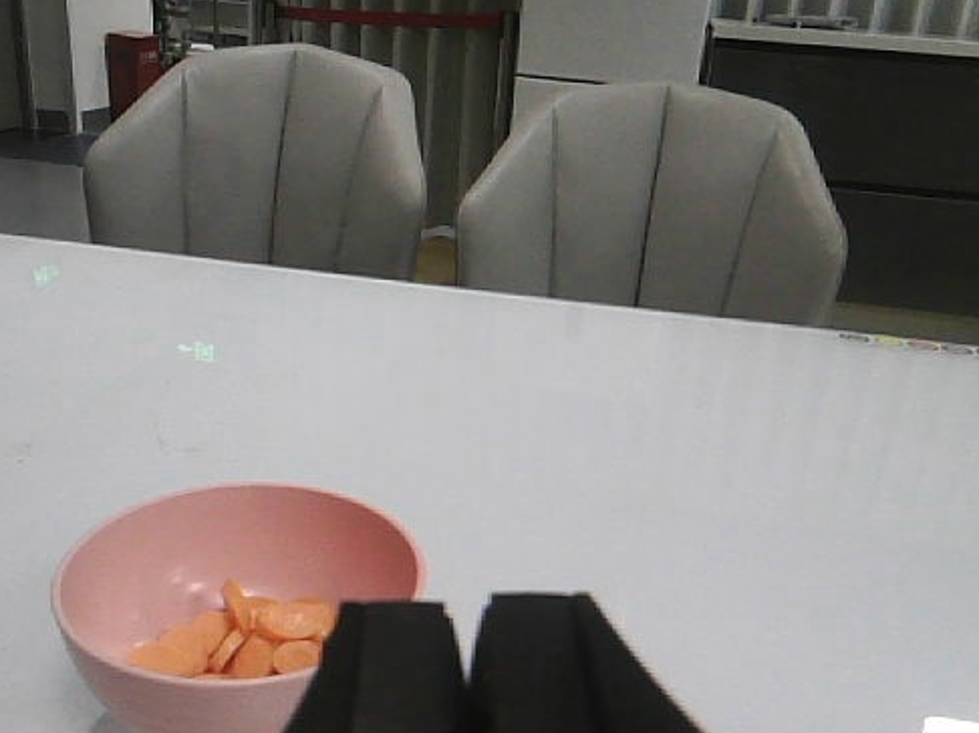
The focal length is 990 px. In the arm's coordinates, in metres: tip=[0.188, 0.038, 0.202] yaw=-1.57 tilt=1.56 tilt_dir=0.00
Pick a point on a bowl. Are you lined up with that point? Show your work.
Bowl: pixel (218, 617)
Going straight down, the gripper lands at: (468, 674)
Offset right in the image ≈ -0.095 m
Offset up in the image ≈ 0.255 m
Image right, in the arm's axes = (cos(yaw), sin(yaw)) = (cos(-1.57), sin(-1.57)) = (0.001, -1.000)
Image up, in the arm's axes = (-sin(yaw), cos(yaw)) = (1.000, 0.001)
Move = offset right × image right + offset up × image up = -0.095 × (0.001, -1.000) + 0.255 × (1.000, 0.001) = (0.255, 0.095) m
Goal = tip + move = (0.188, 0.038) + (0.255, 0.095) = (0.443, 0.133) m
Distance to move = √(0.255² + 0.095²) = 0.272 m
Lined up (within 0.02 m)? 0.272 ≥ 0.02, so no
